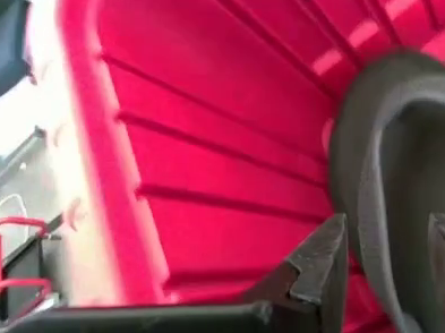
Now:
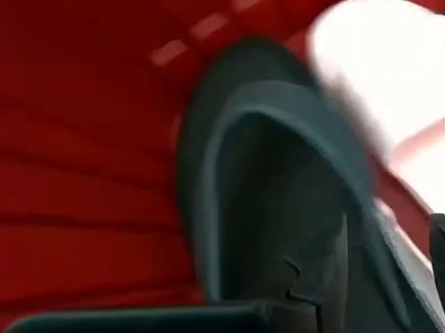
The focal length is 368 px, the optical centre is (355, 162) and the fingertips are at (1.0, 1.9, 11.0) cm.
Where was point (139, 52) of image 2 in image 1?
[303, 61]
